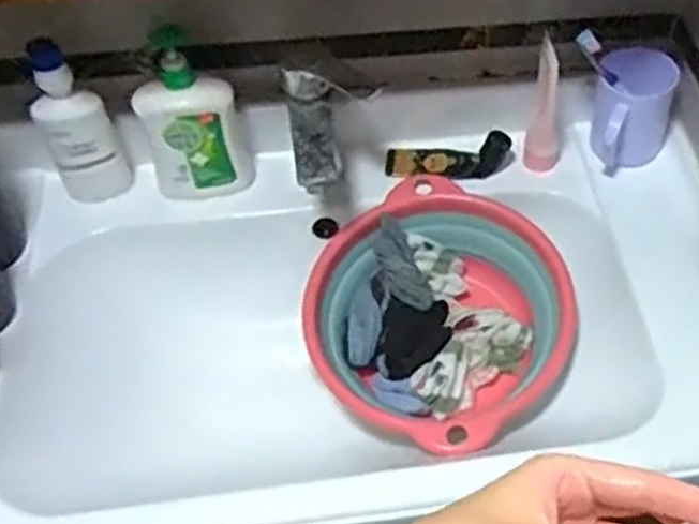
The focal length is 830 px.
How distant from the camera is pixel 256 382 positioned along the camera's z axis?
1.02 meters

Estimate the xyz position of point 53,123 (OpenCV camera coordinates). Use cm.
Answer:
(-29.0, -13.5, 90.5)

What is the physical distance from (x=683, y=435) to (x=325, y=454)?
0.46 meters

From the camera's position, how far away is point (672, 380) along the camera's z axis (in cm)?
73.6

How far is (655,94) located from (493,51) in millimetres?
195

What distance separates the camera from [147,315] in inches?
38.73

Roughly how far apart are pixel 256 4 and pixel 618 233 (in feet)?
1.49

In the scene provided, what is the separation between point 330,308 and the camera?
91.9 cm

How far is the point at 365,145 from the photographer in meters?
0.99

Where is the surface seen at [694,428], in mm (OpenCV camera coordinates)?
(304, 147, 693)

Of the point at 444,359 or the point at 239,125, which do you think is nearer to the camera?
the point at 444,359

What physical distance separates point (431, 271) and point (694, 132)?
34.2 centimetres

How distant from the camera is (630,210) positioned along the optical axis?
0.90 meters

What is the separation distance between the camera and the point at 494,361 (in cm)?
90.1

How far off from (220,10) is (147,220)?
233mm

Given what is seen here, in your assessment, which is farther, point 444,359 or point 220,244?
point 220,244

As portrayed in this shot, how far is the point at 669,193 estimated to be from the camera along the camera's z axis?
901 millimetres

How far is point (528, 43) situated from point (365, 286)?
0.34 metres

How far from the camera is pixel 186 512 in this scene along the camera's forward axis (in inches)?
28.15

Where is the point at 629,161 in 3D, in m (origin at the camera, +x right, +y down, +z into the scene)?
(0.317, -0.114, 0.916)
